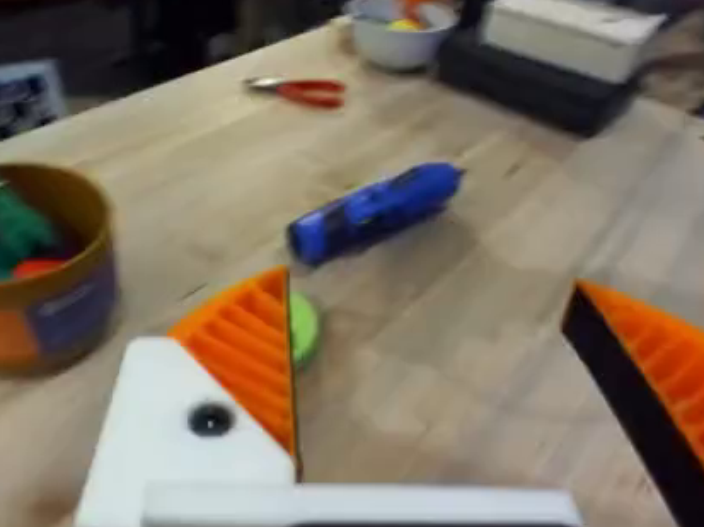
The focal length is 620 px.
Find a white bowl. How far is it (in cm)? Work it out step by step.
Position in the image: (398, 50)
Endpoints: (351, 24), (440, 41)
Span in pixels = √((440 − 351)² + (41 − 24)²) = 91 px
True span ≈ 12.3 cm
Distance from the camera = focal length × true span ÷ span in pixels = 620 × 12.3 ÷ 91 = 83.8 cm
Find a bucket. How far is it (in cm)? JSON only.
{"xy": [19, 326], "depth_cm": 38.7}
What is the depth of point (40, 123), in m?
1.60
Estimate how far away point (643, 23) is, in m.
0.77
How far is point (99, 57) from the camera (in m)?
3.13
